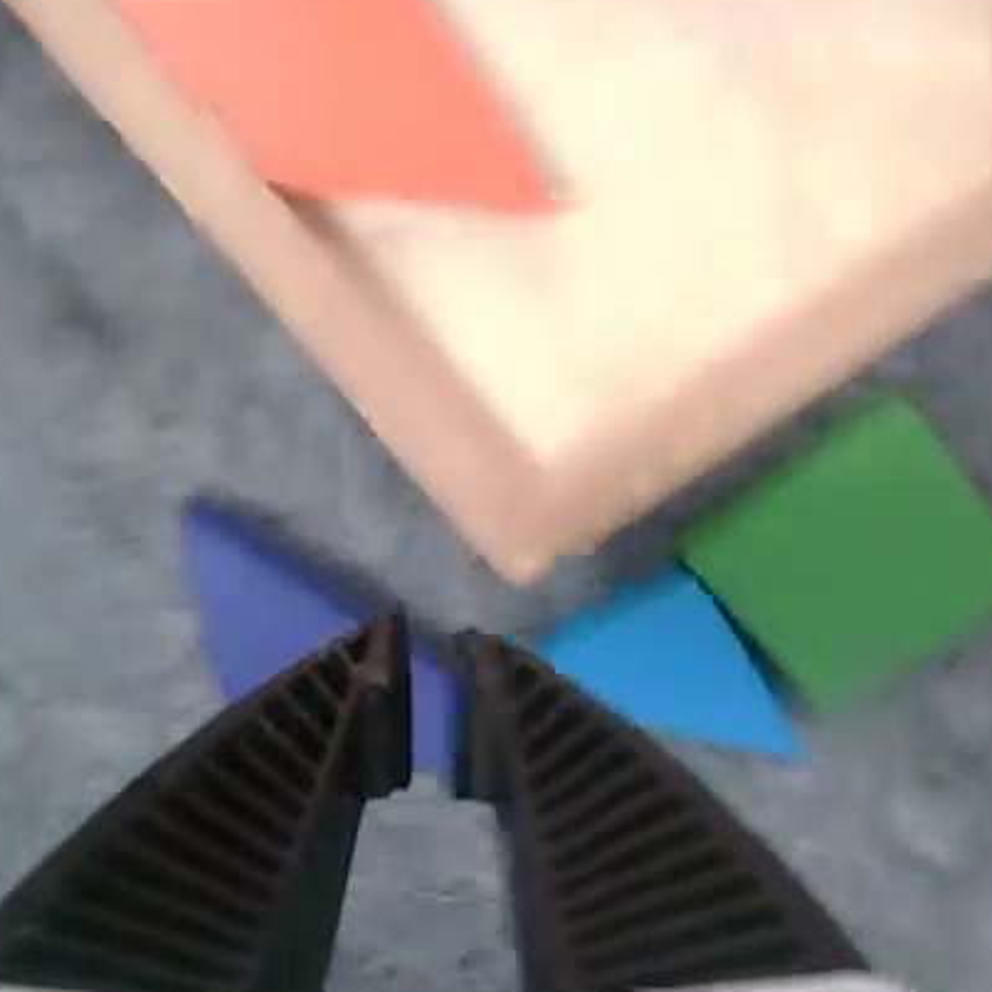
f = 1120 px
When handing tools across in bottom-to-top image order, which of the red triangle @ x=265, y=1 or the green square passes over last? The red triangle.
In a coordinate system for this image where y increases upward, would the red triangle @ x=265, y=1 get a higher y value than the green square? Yes.
A lid slides in horizontally and hides the red triangle @ x=265, y=1 only after hiding the green square. From which side of the image does it enter: right or left? Right.
Trimming the picture from its right side, which would disappear sooner: the red triangle @ x=265, y=1 or the green square? The green square.
